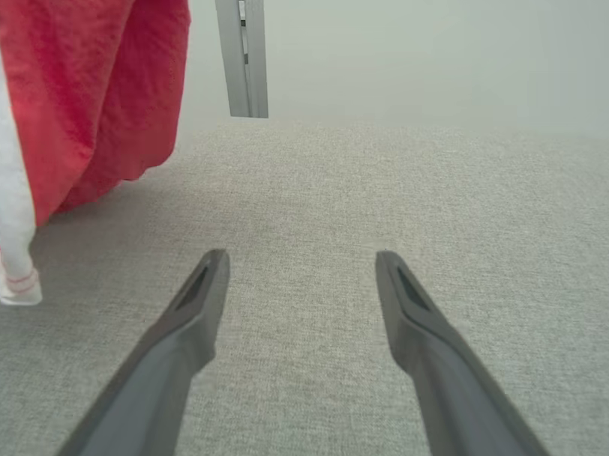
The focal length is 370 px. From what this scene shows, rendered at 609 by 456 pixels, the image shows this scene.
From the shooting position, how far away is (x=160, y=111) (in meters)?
0.192

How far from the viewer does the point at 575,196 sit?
285 millimetres

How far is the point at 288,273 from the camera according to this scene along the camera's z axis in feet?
0.695

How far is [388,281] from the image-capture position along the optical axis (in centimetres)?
9.4

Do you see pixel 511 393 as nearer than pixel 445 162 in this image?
Yes

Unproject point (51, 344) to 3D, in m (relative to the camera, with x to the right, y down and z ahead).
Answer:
(-0.124, 0.058, 0.175)

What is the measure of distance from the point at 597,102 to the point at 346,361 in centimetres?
71.8

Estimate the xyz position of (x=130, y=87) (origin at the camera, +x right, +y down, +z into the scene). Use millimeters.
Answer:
(-85, -69, 178)

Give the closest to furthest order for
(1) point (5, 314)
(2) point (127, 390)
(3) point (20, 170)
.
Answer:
(2) point (127, 390) → (3) point (20, 170) → (1) point (5, 314)

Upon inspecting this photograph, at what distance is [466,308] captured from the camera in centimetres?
19.8

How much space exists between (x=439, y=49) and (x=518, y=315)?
0.543 metres

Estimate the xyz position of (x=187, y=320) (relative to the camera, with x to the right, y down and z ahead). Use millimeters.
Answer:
(-25, 20, 80)

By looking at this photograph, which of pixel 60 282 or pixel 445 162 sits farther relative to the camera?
pixel 445 162

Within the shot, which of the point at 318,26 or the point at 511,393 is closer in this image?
the point at 511,393

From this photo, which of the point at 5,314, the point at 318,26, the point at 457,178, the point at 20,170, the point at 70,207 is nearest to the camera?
the point at 20,170

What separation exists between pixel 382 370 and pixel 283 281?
2.73 inches

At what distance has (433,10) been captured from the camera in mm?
576

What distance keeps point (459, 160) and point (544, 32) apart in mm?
428

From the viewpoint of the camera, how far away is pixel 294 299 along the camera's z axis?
19.8 centimetres

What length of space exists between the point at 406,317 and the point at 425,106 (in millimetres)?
657

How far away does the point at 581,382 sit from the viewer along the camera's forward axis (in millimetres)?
169

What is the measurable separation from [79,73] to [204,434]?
0.506 feet

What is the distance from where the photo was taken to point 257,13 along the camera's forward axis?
600 millimetres
